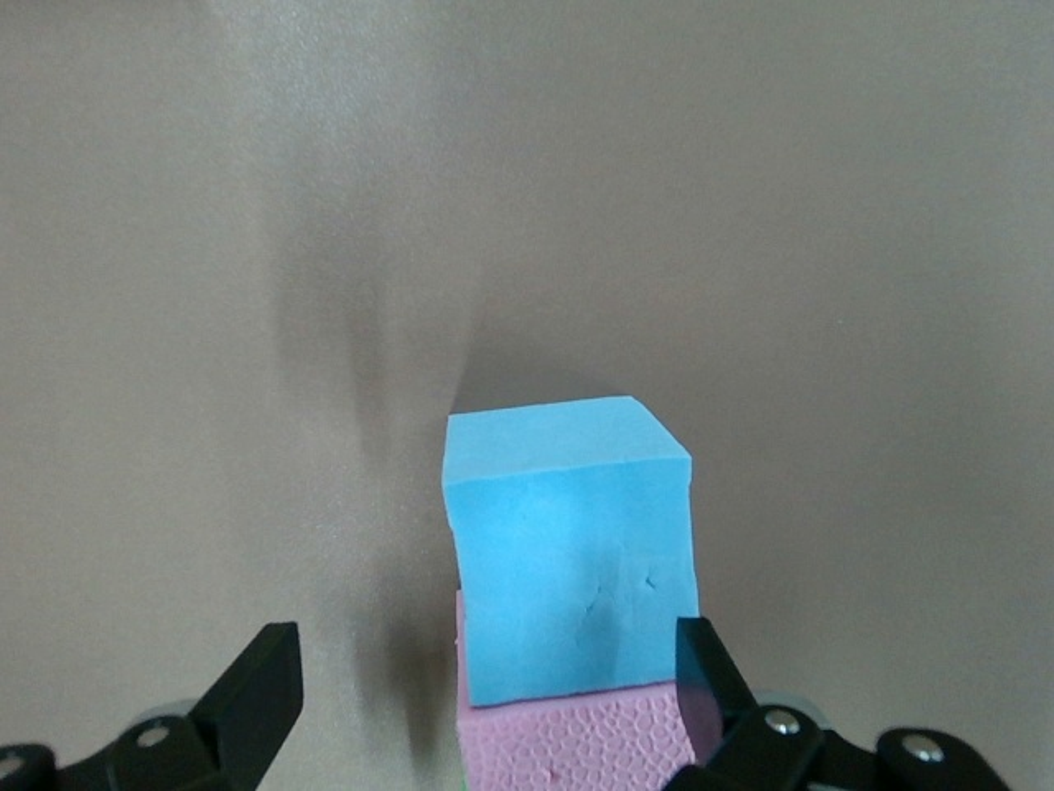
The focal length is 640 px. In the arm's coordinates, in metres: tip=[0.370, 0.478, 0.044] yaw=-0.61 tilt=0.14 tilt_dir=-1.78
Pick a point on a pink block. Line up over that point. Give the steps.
Pink block: at (577, 750)
Spot straight below the gripper: (489, 630)
Gap right in the picture ≈ 0.021 m
Gap up in the picture ≈ -0.017 m
Picture right, in the arm's axes = (cos(yaw), sin(yaw)) = (cos(-0.61), sin(-0.61)) = (0.820, -0.573)
Picture up, in the arm's axes = (-sin(yaw), cos(yaw)) = (0.573, 0.820)
Move = gap right * picture right + gap up * picture up = 0.021 * (0.820, -0.573) + (-0.017) * (0.573, 0.820) = (0.007, -0.026) m
Goal = tip + move = (0.370, 0.478) + (0.007, -0.026) = (0.377, 0.452) m
Length of the move = sqrt(0.007^2 + (-0.026)^2) = 0.027 m
Lined up to begin with (within 0.02 m)? 0.027 >= 0.02, so no
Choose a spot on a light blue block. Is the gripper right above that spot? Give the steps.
Light blue block: at (568, 546)
Spot straight below the gripper: (489, 630)
Gap right in the picture ≈ 0.018 m
Gap up in the picture ≈ 0.031 m
Picture right, in the arm's axes = (cos(yaw), sin(yaw)) = (cos(-0.61), sin(-0.61)) = (0.820, -0.573)
Picture up, in the arm's axes = (-sin(yaw), cos(yaw)) = (0.573, 0.820)
Move = gap right * picture right + gap up * picture up = 0.018 * (0.820, -0.573) + 0.031 * (0.573, 0.820) = (0.033, 0.015) m
Goal = tip + move = (0.370, 0.478) + (0.033, 0.015) = (0.403, 0.493) m
Length of the move = sqrt(0.033^2 + 0.015^2) = 0.036 m
Lined up (within 0.02 m)? 0.036 >= 0.02, so no
